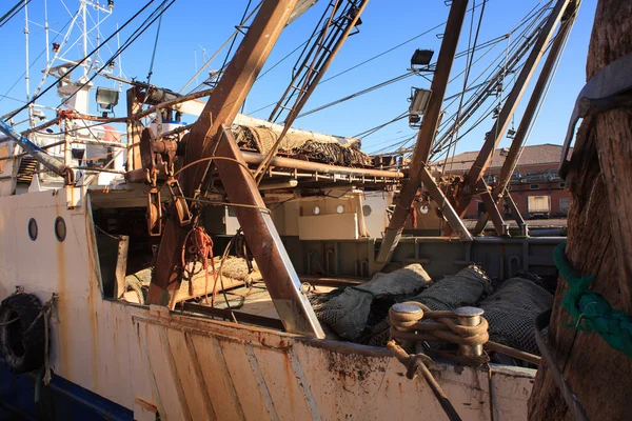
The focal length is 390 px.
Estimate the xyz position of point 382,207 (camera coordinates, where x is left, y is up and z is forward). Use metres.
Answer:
(-1.87, 0.07, 10.99)

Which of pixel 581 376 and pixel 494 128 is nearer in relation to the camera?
pixel 581 376

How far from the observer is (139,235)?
7.65 meters

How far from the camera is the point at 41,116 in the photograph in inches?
373

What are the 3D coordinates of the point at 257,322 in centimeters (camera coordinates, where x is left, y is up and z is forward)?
(65, -125, 437)

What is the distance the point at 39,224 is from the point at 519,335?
235 inches

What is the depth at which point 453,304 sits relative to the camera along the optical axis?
3.77 metres

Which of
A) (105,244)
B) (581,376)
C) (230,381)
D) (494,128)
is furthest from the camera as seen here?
(494,128)

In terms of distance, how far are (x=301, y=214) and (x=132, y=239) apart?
3.37m

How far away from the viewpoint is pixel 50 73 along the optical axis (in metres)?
11.6

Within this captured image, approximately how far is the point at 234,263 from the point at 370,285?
3270 mm

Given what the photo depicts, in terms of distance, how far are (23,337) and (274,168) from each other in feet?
13.2

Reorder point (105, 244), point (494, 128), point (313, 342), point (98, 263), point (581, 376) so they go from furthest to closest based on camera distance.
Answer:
point (494, 128), point (105, 244), point (98, 263), point (313, 342), point (581, 376)

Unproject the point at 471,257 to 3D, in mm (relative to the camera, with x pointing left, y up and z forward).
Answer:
(-2277, -687, 5762)

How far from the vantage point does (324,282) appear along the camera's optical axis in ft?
22.1

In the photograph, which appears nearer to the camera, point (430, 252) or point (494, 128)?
point (430, 252)

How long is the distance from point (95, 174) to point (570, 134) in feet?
17.9

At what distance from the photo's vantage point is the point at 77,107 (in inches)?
472

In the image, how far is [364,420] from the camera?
8.82ft

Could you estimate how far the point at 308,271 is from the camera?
779cm

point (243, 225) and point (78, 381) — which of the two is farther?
point (78, 381)

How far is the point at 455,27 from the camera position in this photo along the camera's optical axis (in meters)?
5.46

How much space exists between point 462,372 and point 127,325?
139 inches
